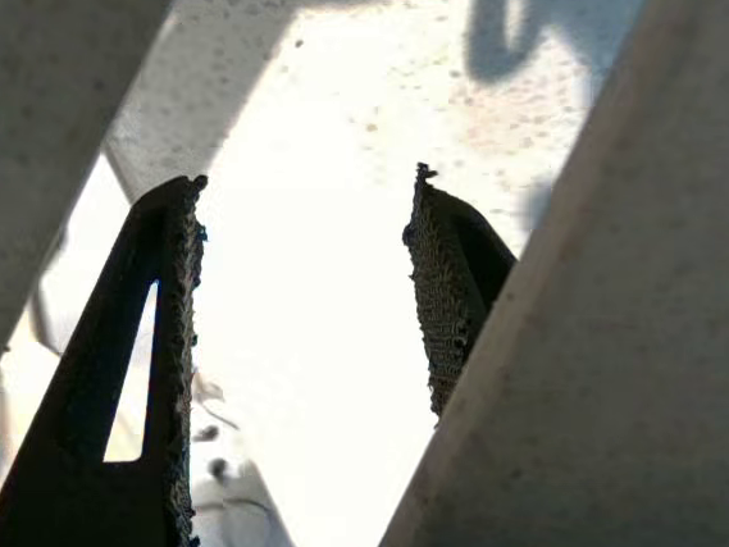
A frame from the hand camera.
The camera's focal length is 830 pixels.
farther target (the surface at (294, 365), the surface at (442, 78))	surface at (294, 365)
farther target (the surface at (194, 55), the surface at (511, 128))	surface at (511, 128)
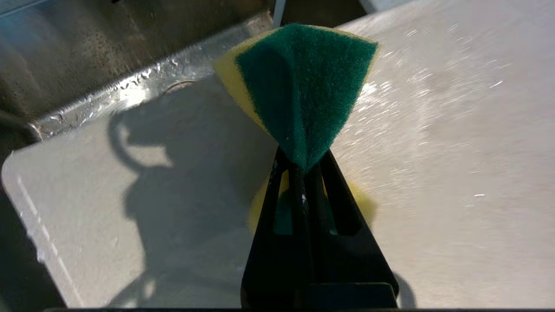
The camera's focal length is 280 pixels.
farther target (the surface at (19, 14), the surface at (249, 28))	surface at (249, 28)
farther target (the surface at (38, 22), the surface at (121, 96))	surface at (121, 96)
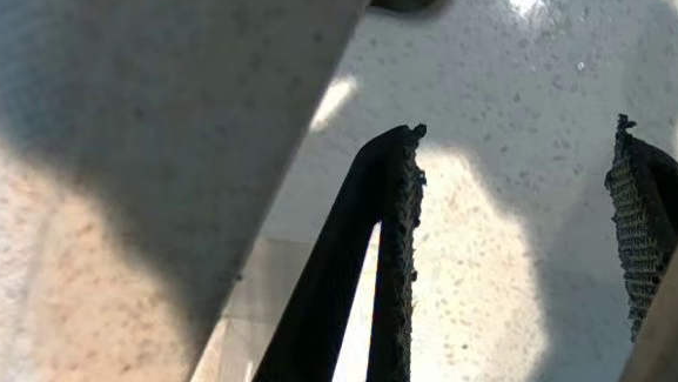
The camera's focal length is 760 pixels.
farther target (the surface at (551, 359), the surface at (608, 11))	surface at (551, 359)
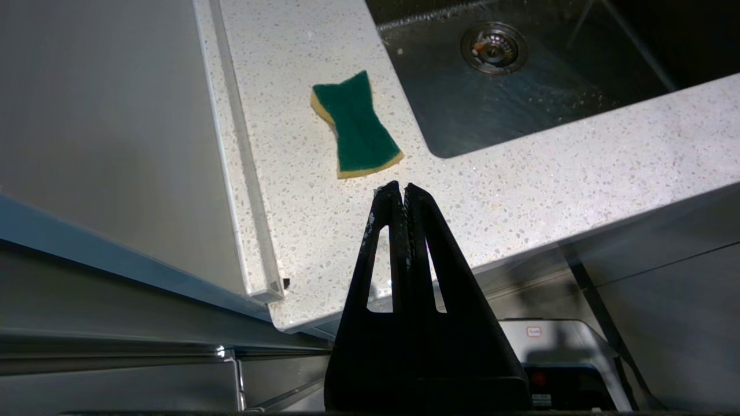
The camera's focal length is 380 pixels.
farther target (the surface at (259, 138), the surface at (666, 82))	surface at (666, 82)
